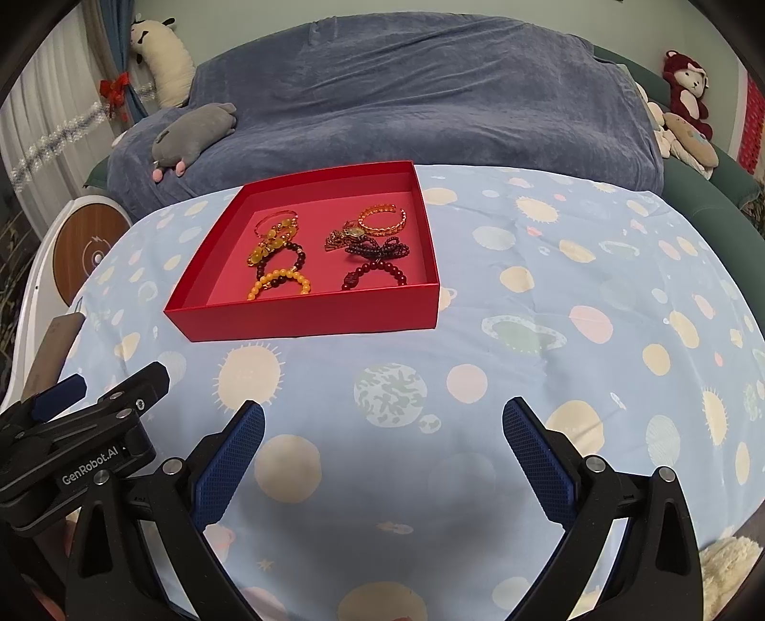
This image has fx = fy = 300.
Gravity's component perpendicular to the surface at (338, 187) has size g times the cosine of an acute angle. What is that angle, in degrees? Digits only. 85
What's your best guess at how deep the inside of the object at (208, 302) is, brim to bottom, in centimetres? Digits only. 5
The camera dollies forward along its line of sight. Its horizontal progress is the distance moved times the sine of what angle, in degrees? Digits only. 41
